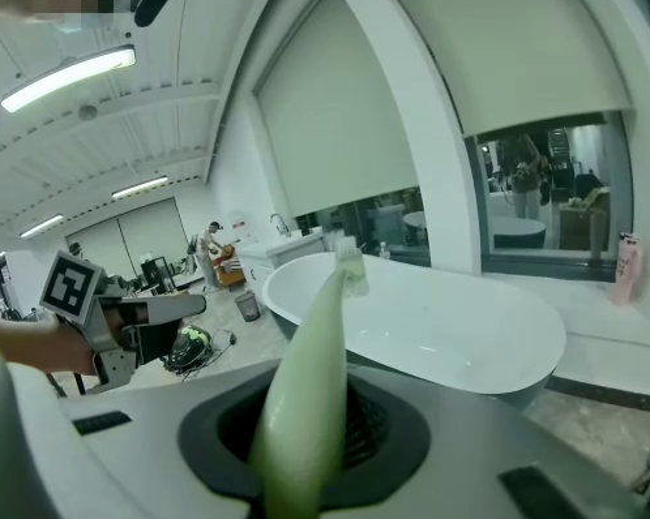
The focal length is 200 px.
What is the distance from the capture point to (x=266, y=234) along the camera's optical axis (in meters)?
2.43

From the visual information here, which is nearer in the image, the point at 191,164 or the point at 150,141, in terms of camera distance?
the point at 150,141

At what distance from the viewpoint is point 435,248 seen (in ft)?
2.91

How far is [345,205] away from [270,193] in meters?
0.89

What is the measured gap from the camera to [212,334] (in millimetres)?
1883

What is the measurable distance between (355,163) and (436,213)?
659mm

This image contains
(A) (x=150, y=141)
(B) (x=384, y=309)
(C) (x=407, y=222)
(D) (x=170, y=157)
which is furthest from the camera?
(D) (x=170, y=157)

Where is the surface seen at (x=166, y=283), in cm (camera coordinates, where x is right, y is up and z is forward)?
(-421.2, -64.9, 427.8)

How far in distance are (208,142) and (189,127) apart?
0.59 meters

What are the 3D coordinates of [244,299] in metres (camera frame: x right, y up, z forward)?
(-0.867, -0.435, 1.997)

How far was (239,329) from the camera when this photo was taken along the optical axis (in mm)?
1898

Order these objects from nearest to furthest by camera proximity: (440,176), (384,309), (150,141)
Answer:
(440,176), (384,309), (150,141)

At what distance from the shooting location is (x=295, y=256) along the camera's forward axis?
1404mm

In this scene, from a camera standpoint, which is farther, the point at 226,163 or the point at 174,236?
the point at 174,236

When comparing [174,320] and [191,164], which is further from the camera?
[191,164]

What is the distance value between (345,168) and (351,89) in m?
0.53

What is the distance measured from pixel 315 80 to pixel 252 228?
83.57 inches

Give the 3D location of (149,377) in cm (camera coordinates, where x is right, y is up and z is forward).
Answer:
(-161.0, -111.3, 125.0)

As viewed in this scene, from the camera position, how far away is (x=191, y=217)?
4.66 m

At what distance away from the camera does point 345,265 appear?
26.9cm

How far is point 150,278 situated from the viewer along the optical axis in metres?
3.95

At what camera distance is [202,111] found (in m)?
2.13

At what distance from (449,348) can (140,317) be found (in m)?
1.13
